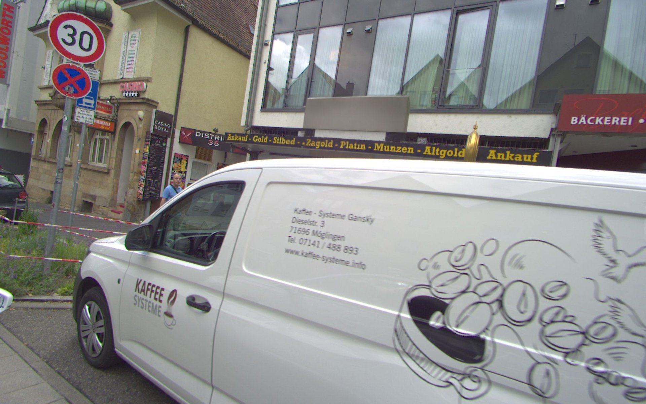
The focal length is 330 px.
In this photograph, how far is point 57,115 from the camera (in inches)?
583

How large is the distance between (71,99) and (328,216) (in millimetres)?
4471

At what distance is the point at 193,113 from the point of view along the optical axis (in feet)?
42.2

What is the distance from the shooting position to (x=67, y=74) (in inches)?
167

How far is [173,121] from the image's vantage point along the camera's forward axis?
39.5ft

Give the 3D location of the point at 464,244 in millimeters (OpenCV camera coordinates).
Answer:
(602, 137, 1426)

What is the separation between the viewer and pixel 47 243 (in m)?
5.08

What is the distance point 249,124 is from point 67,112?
769 centimetres

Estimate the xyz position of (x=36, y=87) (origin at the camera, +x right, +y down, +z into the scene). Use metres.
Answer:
(-15.66, -6.47, 18.08)

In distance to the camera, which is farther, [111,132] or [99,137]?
[99,137]

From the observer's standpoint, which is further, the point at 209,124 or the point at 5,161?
the point at 5,161

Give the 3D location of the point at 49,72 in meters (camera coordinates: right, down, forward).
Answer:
(-3.22, -1.56, 3.89)

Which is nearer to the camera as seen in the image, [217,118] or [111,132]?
[111,132]

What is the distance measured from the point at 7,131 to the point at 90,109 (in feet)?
62.9

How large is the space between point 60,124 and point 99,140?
3.13 m

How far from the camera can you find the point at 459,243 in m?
1.44

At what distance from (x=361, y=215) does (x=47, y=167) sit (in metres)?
18.8

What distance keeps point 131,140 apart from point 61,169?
459cm

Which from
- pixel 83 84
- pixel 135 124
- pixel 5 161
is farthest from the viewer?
pixel 5 161

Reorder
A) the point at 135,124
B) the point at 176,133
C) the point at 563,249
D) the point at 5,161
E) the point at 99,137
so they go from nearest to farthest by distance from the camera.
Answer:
the point at 563,249
the point at 135,124
the point at 176,133
the point at 99,137
the point at 5,161

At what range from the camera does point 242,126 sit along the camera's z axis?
12.2 m

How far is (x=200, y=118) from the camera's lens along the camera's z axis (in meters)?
13.2

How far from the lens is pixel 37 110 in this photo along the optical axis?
18.3 m
